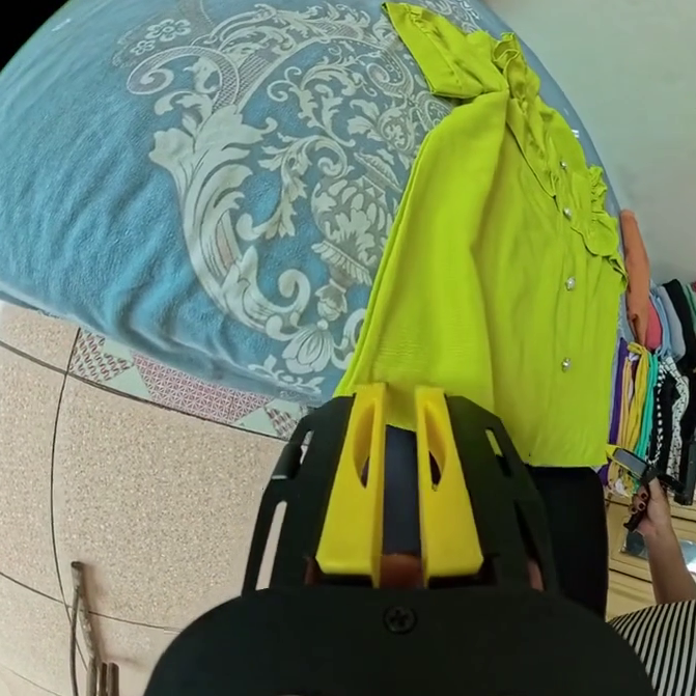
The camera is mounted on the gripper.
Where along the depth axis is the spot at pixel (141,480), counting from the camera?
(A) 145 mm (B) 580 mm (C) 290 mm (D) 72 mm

B

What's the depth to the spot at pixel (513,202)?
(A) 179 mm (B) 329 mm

B

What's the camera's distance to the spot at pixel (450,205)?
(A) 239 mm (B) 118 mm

A

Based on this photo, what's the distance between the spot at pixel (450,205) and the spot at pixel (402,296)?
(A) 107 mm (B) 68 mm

A

